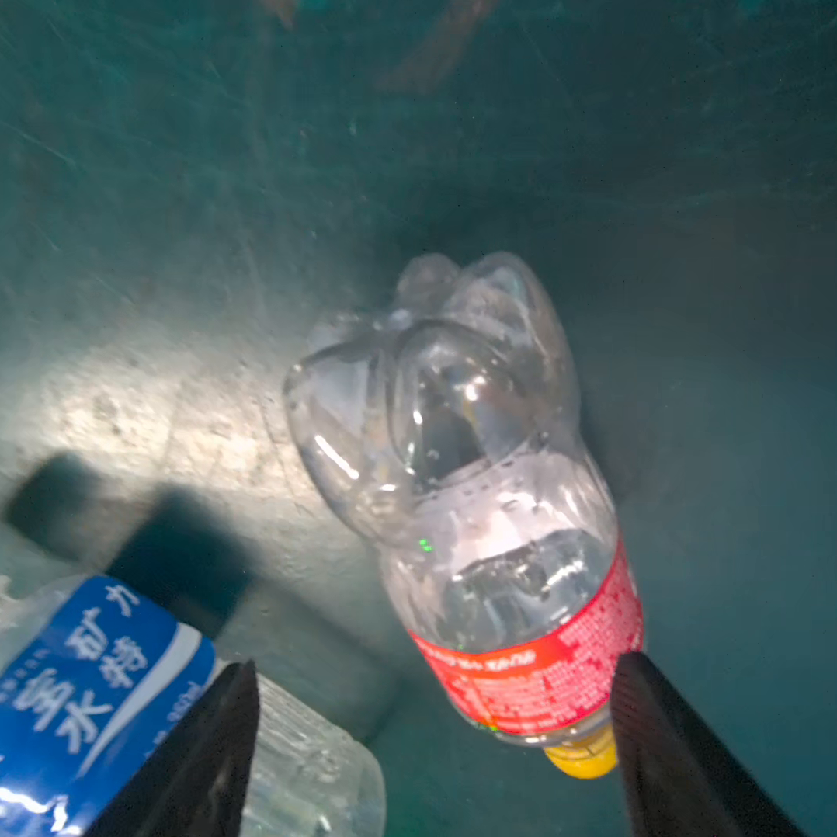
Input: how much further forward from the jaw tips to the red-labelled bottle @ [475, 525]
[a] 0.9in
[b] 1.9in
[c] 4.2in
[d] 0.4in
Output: [a]
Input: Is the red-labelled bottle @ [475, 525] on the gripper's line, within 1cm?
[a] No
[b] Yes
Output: [a]
